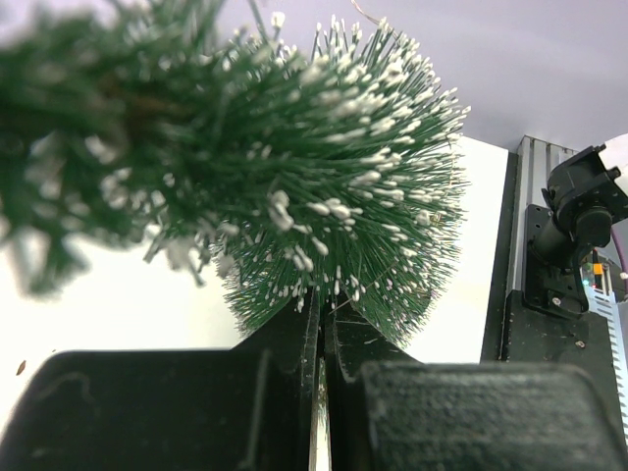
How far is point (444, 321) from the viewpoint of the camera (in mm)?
443

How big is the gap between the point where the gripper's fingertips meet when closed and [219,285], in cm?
31.7

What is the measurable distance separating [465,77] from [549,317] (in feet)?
1.507

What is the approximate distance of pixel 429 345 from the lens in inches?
16.54

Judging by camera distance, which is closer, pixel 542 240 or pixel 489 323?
pixel 489 323

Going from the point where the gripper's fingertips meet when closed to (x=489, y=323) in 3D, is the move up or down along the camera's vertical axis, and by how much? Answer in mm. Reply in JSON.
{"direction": "down", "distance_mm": 84}

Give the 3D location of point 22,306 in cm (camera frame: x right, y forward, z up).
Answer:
(-31.2, 39.8, -7.4)

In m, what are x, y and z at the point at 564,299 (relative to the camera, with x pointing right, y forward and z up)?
(0.300, 0.462, -0.078)

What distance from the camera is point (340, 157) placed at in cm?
10.3

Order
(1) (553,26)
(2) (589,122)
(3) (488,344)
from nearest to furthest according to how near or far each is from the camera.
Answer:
1. (3) (488,344)
2. (1) (553,26)
3. (2) (589,122)

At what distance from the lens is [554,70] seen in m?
0.638

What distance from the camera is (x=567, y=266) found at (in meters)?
0.480

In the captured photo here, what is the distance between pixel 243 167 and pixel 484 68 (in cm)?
72.2

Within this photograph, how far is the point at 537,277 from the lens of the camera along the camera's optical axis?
48.4 cm

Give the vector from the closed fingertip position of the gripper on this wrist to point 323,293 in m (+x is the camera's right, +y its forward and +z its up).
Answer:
(0.000, -0.031, 0.001)

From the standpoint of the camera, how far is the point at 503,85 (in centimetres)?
68.5

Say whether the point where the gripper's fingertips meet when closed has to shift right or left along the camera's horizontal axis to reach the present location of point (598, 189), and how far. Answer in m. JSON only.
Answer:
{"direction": "right", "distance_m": 0.290}

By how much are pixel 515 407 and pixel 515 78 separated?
0.777 meters

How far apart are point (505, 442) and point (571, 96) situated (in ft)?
2.616

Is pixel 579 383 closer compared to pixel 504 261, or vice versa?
pixel 579 383

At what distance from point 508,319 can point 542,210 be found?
21.2 cm

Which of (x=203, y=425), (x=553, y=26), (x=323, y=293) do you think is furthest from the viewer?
(x=553, y=26)

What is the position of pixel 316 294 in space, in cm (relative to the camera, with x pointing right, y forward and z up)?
(-0.1, 11.7, -1.8)

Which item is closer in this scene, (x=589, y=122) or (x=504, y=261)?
(x=504, y=261)

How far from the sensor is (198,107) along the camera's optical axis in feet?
0.279

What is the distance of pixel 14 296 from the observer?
0.403 m

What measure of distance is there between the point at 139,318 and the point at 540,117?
731 millimetres
